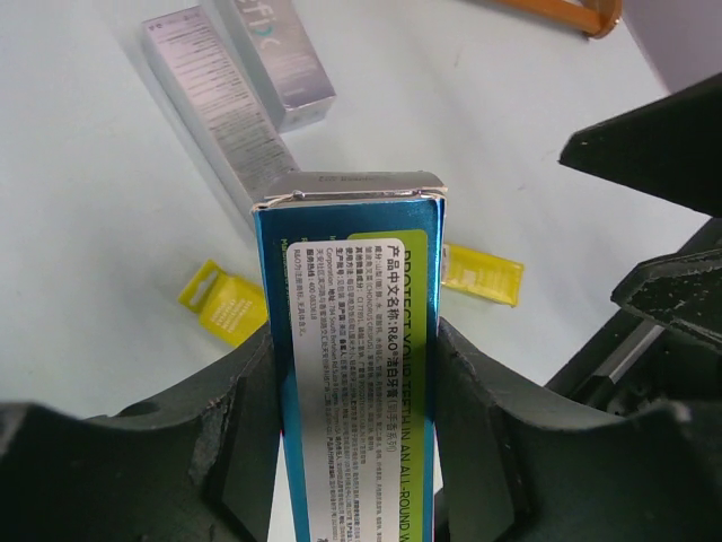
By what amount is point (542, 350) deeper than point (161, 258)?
10.5 cm.
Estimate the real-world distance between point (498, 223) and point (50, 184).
35.6 cm.
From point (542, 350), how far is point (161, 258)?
33.6 cm.
